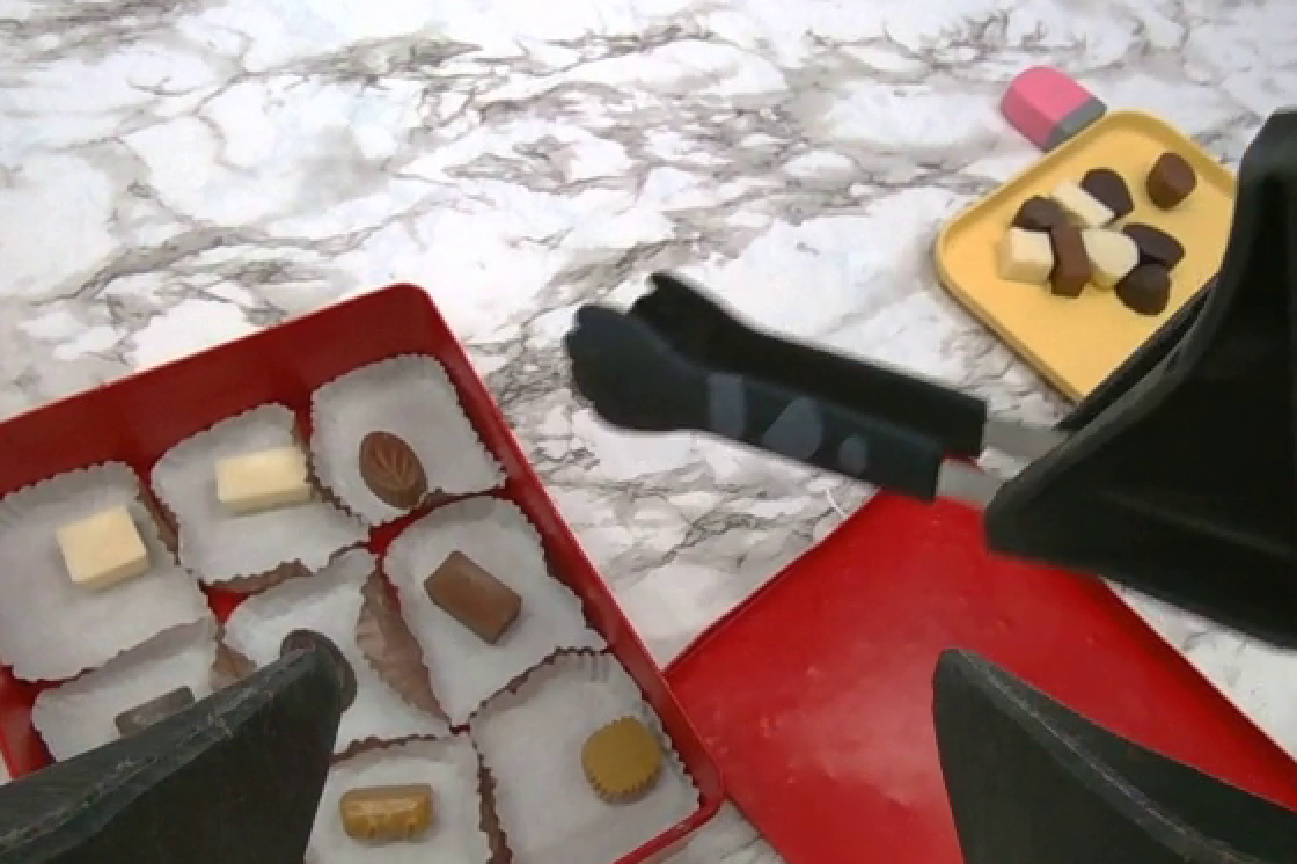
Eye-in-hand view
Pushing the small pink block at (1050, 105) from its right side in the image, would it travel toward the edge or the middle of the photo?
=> the middle
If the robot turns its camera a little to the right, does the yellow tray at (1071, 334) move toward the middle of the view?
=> yes
